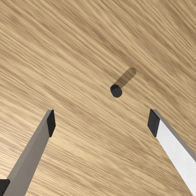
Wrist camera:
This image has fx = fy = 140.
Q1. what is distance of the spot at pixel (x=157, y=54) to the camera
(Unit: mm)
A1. 229 mm.

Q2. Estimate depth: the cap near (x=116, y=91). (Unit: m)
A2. About 0.225 m from the camera.

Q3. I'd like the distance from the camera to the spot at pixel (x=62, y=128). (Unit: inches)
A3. I'd say 10.6 in.

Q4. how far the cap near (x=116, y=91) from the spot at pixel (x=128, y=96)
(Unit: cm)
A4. 3.9 cm or so.

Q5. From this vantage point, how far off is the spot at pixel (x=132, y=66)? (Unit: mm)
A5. Its depth is about 233 mm.

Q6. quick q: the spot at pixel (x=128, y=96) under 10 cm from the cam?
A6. no

